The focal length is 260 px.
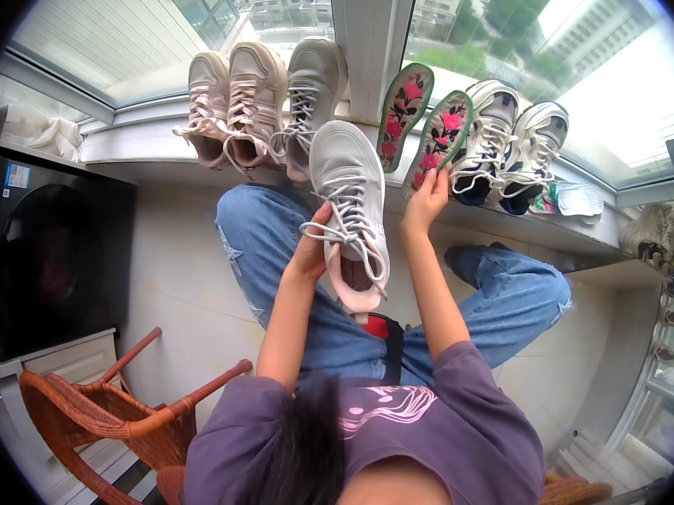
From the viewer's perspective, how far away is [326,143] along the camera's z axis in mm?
294

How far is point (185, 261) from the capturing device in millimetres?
905

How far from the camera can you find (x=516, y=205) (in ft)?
1.211

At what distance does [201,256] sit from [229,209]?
65.9 centimetres

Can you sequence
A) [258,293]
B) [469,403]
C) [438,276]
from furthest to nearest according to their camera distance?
1. [258,293]
2. [438,276]
3. [469,403]

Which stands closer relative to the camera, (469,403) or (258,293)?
(469,403)

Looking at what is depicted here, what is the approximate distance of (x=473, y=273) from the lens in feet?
1.783

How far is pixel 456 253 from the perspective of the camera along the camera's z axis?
0.650 metres

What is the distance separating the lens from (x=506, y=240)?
2.493ft

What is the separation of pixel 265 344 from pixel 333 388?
0.122 meters

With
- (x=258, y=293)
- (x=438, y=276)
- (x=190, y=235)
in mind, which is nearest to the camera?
(x=438, y=276)

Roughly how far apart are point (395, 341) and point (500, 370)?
692 millimetres

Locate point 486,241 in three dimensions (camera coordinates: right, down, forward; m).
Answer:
(0.476, -0.033, 0.727)

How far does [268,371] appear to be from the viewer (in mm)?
346

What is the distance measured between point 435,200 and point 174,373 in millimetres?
1152

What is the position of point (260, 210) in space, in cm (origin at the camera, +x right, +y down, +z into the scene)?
(-11.8, -6.3, 38.3)

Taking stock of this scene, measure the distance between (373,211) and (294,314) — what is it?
0.180m

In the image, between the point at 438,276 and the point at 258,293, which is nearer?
the point at 438,276

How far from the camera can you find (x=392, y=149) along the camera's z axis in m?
0.437

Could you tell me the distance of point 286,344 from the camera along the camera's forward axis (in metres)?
0.353

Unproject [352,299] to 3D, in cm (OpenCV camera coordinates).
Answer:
(1.8, 5.5, 29.8)

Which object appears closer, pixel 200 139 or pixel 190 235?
pixel 200 139

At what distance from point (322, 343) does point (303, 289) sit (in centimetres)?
15.9
